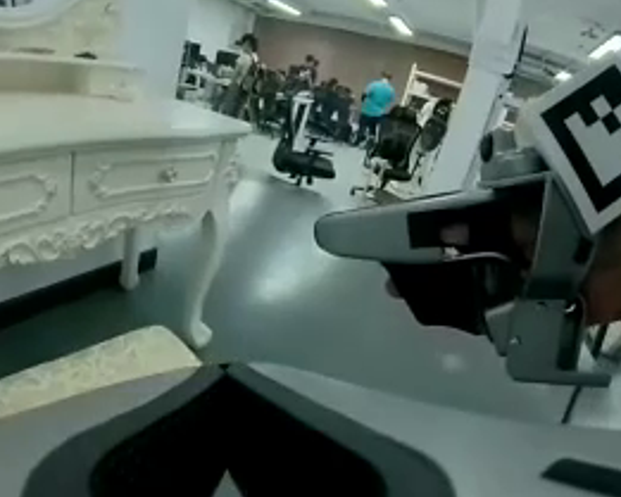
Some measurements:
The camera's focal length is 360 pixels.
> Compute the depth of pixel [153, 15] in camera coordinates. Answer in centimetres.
78.9 centimetres
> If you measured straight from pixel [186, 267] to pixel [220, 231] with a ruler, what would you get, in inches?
23.6 inches
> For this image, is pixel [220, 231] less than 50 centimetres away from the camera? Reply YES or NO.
NO
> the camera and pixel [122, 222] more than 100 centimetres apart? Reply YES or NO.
NO
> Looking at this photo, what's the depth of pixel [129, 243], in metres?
1.091 metres
